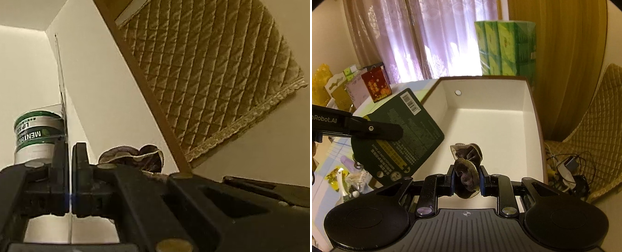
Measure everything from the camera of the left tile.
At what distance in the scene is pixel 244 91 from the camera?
73.9 centimetres

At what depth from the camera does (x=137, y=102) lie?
373mm

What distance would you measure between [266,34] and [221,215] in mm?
708

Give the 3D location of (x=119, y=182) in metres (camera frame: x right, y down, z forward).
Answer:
(-0.010, 0.016, 0.100)

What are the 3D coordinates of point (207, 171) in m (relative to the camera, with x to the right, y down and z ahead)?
(0.139, 0.119, 0.896)

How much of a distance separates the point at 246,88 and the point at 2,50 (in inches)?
20.39

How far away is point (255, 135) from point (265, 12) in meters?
0.284

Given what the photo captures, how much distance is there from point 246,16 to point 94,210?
28.50 inches

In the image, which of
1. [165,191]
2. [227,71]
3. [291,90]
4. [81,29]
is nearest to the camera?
[165,191]

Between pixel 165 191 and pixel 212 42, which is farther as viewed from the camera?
pixel 212 42

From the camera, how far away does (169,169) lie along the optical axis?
0.351 m

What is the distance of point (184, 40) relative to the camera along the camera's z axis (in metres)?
0.816

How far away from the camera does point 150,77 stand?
868mm

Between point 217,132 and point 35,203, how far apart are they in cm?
69.6

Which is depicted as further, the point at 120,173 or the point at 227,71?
the point at 227,71

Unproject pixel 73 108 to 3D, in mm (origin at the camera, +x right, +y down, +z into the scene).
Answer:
(-105, -22, 439)

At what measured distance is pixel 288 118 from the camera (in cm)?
75.9

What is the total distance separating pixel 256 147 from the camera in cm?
81.2

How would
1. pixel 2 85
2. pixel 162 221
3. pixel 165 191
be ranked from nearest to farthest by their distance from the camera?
1. pixel 162 221
2. pixel 165 191
3. pixel 2 85

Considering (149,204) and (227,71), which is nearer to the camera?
(149,204)

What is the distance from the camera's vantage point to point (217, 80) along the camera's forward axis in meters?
0.775

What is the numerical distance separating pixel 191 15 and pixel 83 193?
29.96 inches

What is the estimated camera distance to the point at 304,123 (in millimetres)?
741
